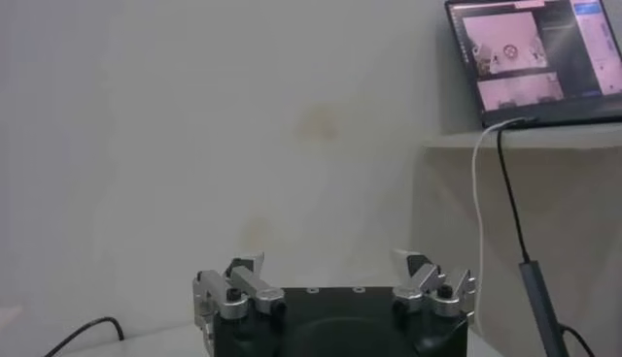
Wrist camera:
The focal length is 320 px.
Tell me how far into the scene pixel x=456, y=48 sits, measured from the camera. In cm, please.
Answer:
60.5 cm
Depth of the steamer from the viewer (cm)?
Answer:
I can't tell, because I don't see any steamer.
depth from camera for the lit laptop
In cm, please.
Answer:
62.3 cm
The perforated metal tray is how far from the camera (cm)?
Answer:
I can't answer that: there isn't a perforated metal tray in the photo.
